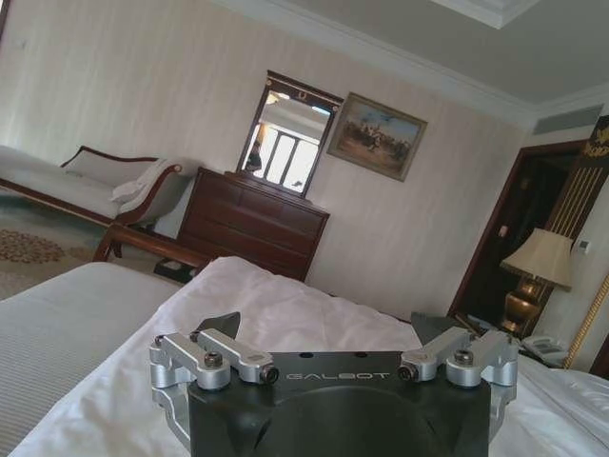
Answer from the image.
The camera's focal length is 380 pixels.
Q: Does the surface at 51,218 appear deeper in the image than the bed @ 284,309?
A: Yes.
Q: The surface at 284,21 — depth?
A: About 333 centimetres.
Q: Could you estimate how far the surface at 189,58 is from the camera?
A: About 335 centimetres.
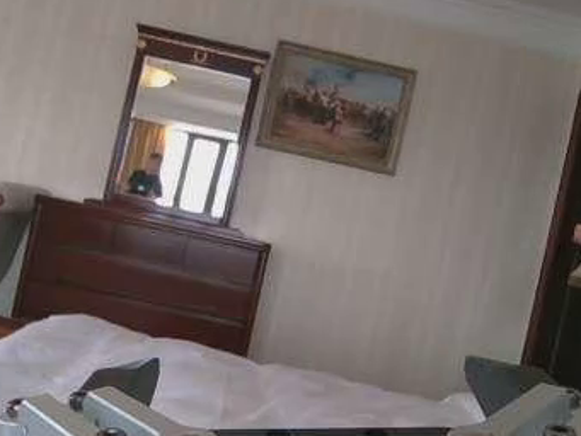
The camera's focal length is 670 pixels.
Q: The surface at 138,201 — depth?
A: About 361 centimetres.
Q: Could you estimate how far the surface at 183,137 is from the camera?
A: About 363 centimetres.
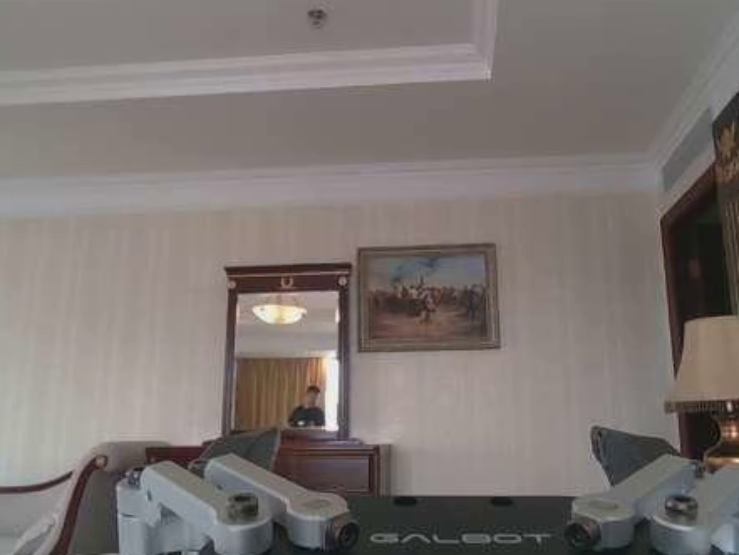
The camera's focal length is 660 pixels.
Q: The surface at 505,84 — depth?
A: About 297 centimetres.
Q: Could you estimate how far the surface at 277,300 is from the camera?
A: About 376 centimetres.
